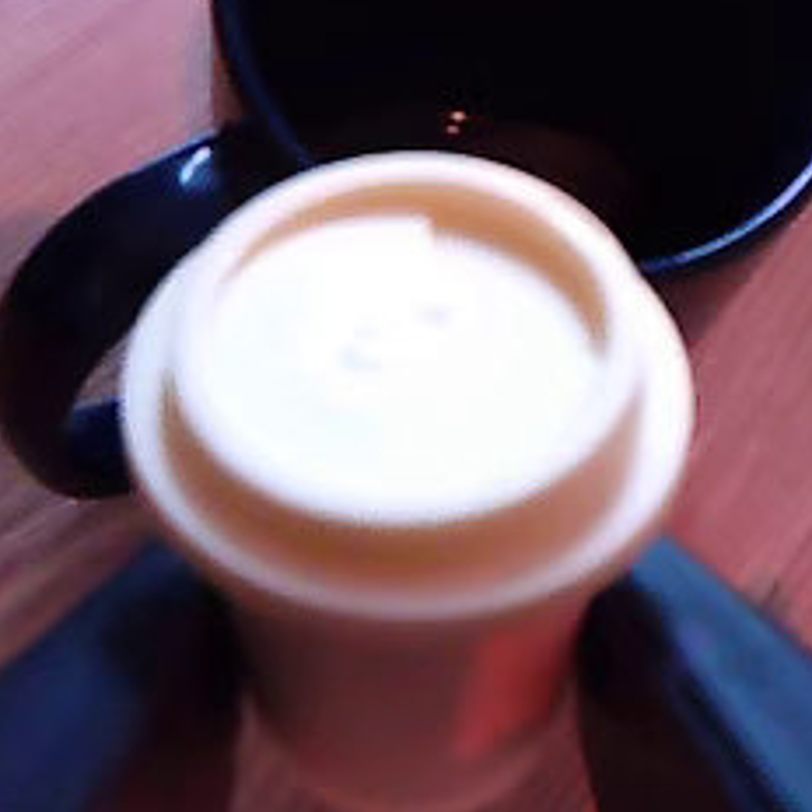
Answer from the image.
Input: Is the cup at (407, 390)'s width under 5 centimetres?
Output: Yes
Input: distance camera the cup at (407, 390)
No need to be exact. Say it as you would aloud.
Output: Nine centimetres
